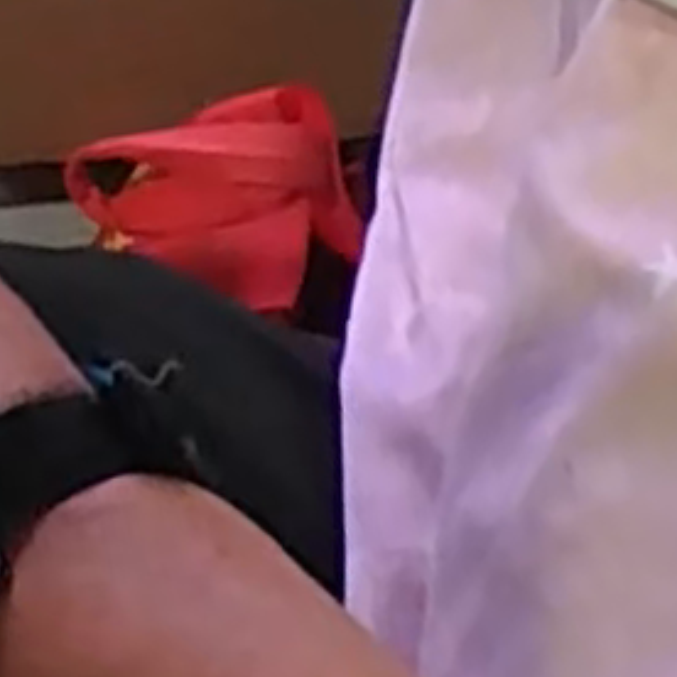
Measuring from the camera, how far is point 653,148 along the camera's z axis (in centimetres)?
35.7

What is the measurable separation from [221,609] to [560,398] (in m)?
0.139

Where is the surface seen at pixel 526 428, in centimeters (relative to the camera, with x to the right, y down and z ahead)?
(3.8, 1.8, 34.8)

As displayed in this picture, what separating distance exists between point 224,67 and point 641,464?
0.467m

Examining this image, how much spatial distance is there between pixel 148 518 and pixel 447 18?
0.241 m

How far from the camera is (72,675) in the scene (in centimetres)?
22.3

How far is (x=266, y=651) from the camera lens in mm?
214

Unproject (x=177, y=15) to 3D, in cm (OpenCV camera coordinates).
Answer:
(-7.2, -14.4, 74.1)

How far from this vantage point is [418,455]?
14.72 inches

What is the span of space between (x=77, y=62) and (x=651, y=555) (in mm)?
490

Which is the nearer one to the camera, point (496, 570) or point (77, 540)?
point (77, 540)

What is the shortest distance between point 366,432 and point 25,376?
13.7cm

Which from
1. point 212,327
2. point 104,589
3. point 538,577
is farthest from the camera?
point 212,327

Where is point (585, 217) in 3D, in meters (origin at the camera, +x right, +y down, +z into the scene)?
(0.051, -0.026, 0.355)

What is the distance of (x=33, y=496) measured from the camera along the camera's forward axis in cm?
24.0

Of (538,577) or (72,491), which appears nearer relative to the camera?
(72,491)

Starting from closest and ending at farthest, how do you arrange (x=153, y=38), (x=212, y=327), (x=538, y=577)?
1. (x=538, y=577)
2. (x=212, y=327)
3. (x=153, y=38)

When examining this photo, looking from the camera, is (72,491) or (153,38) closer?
(72,491)

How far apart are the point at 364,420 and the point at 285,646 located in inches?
6.72

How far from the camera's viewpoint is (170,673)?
8.49 inches

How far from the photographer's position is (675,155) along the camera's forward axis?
0.358m

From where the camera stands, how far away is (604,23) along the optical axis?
0.369 metres

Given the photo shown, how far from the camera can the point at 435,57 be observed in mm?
441
